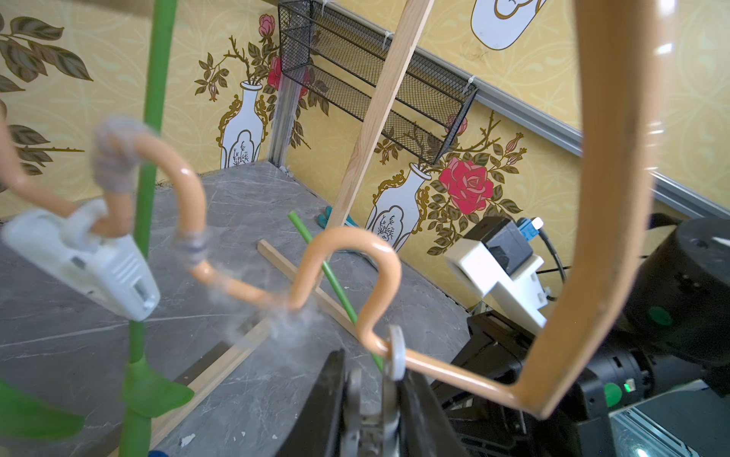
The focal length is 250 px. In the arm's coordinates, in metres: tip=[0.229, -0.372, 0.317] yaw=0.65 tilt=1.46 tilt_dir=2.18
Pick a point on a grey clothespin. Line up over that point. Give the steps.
Grey clothespin: pixel (394, 351)
Where the gripper would land: (367, 365)
Offset right in the image ≈ 0.001 m
Offset up in the image ≈ -0.006 m, after correcting for the viewing angle (in raw pixels, the point is above the landing spot)
Image right, in the arm's axes = (cos(yaw), sin(yaw)) = (cos(0.65), sin(0.65)) = (0.796, 0.605)
Image up, in the arm's axes = (-sin(yaw), cos(yaw)) = (-0.605, 0.796)
Move = offset right × image right + offset up × image up = 0.001 × (0.796, 0.605) + (-0.006) × (-0.605, 0.796) = (0.004, -0.004) m
New position = tip + move = (0.229, -0.372) + (0.004, -0.004) = (0.233, -0.376) m
Distance to move = √(0.004² + (-0.004)²) = 0.006 m
Lined up before moving (within 0.02 m)? 0.006 < 0.02, so yes
